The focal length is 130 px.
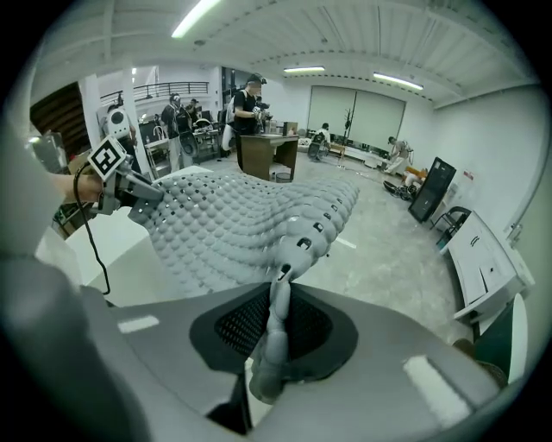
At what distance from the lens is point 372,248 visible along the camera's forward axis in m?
1.12

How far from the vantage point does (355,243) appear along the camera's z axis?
117.8 cm

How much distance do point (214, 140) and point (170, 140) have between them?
143.5 centimetres

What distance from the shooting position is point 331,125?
4032mm

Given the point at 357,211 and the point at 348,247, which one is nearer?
the point at 348,247

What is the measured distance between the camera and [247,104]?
57.95 inches

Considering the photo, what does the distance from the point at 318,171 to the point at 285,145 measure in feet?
3.84

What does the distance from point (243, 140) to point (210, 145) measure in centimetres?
224.2

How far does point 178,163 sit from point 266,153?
182.8 cm

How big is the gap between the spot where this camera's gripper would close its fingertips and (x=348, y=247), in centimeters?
125.5

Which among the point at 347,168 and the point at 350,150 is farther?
the point at 350,150

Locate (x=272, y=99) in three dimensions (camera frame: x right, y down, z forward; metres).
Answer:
(-0.287, -4.938, 4.315)

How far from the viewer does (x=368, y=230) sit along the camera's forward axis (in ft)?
4.34

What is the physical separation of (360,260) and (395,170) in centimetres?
434.1

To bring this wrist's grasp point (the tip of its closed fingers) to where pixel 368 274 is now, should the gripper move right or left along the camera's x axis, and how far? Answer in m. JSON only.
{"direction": "right", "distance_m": 0.765}

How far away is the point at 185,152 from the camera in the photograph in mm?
1940

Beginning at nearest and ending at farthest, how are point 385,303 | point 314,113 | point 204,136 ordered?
1. point 385,303
2. point 204,136
3. point 314,113

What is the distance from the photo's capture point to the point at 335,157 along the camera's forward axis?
417.5 cm

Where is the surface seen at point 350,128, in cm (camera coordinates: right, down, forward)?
(264.4, -328.0, 384.4)

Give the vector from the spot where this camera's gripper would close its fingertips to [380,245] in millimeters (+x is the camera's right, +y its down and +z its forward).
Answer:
(1091, 251, 1041)

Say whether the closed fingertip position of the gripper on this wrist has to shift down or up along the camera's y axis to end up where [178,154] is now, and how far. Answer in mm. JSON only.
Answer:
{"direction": "up", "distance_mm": 1215}

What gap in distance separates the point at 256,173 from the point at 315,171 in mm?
1607

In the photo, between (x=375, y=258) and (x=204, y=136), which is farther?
(x=204, y=136)

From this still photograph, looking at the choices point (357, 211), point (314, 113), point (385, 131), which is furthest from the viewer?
point (314, 113)

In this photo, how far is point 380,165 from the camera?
3592 mm

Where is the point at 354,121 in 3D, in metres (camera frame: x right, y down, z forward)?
(2.707, -3.453, 3.625)

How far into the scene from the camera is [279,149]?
206.2 cm
